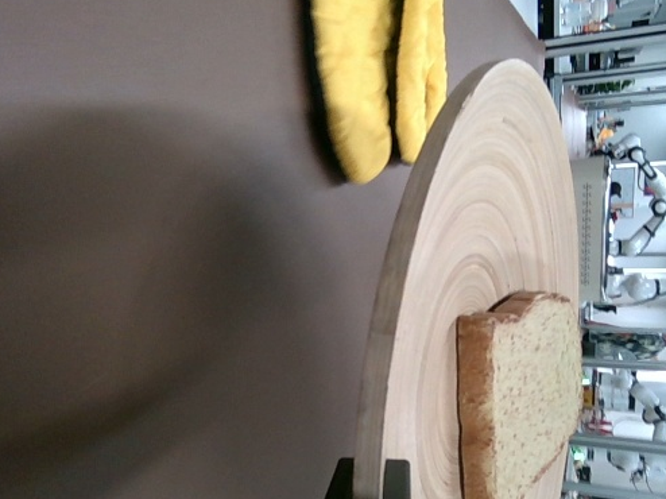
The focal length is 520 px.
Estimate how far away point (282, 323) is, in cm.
30.0
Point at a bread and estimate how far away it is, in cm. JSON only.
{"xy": [518, 349], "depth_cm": 25.3}
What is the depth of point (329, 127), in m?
0.33
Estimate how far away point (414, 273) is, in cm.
14.0
